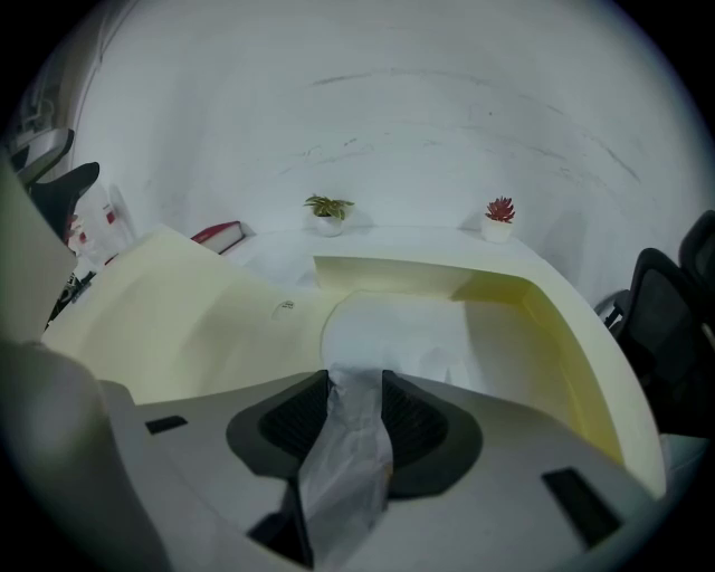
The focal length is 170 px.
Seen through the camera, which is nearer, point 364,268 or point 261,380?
point 261,380

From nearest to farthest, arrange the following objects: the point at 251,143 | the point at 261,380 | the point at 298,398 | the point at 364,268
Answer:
the point at 298,398, the point at 261,380, the point at 364,268, the point at 251,143

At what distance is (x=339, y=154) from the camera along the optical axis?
0.273 meters

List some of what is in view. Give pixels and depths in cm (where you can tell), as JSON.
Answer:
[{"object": "box wall", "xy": [570, 346]}, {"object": "sheet", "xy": [401, 330], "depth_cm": 12.6}]

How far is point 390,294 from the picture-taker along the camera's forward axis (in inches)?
6.40

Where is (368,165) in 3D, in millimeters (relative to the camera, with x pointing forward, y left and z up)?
(280, -22, 231)

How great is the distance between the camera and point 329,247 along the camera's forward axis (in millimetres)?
289

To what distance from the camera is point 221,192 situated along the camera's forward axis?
1.107ft

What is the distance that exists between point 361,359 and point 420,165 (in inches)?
13.27

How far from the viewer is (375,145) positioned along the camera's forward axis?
10.05 inches

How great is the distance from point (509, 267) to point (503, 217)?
0.335ft

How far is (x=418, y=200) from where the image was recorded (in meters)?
0.305

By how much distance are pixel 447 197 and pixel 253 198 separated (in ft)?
1.438

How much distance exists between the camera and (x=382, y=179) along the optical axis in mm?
292

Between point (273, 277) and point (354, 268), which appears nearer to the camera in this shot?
point (354, 268)

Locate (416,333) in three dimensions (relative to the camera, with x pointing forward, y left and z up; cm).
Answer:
(12.4, -4.6, -3.6)

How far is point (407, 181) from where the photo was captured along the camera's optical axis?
28.7 centimetres

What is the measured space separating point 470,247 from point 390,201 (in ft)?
0.581
